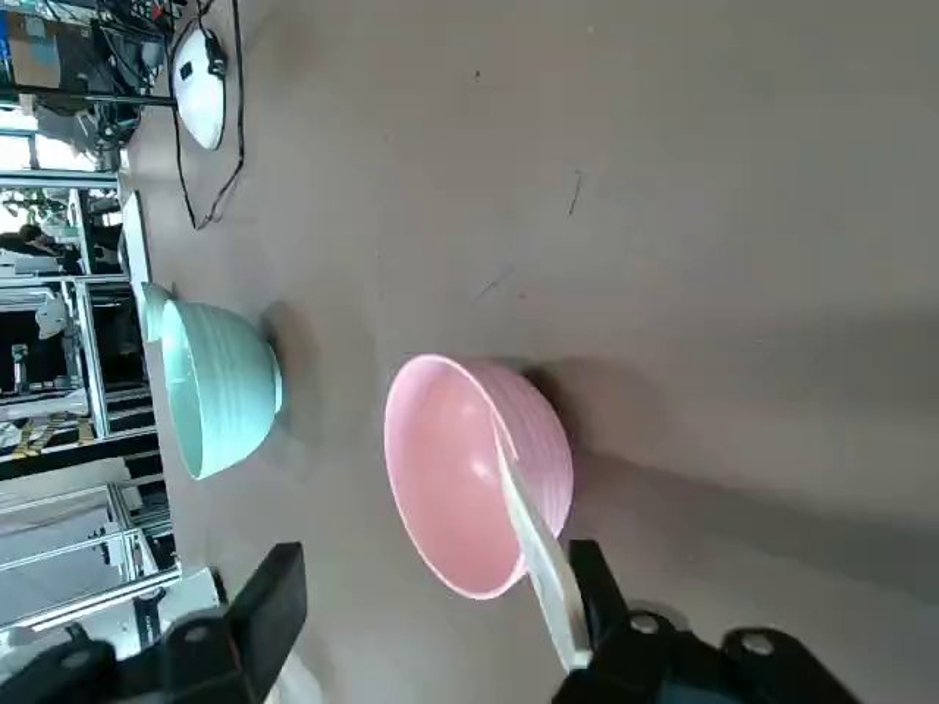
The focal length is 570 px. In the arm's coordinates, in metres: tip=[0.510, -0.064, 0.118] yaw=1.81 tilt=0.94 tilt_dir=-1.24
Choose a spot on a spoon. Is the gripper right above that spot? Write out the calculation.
Spoon: at (536, 563)
Going straight down, the gripper lands at: (544, 513)
Offset right in the image ≈ 0.006 m
Offset up in the image ≈ -0.011 m
Image right, in the arm's axes = (cos(yaw), sin(yaw)) = (cos(1.81), sin(1.81)) = (-0.237, 0.972)
Image up, in the arm's axes = (-sin(yaw), cos(yaw)) = (-0.972, -0.237)
Move = offset right × image right + offset up × image up = 0.006 × (-0.237, 0.972) + (-0.011) × (-0.972, -0.237) = (0.009, 0.008) m
New position = tip + move = (0.510, -0.064) + (0.009, 0.008) = (0.519, -0.056) m
Length of the move = √(0.009² + 0.008²) = 0.012 m
Lined up (within 0.02 m)? 0.012 < 0.02, so yes
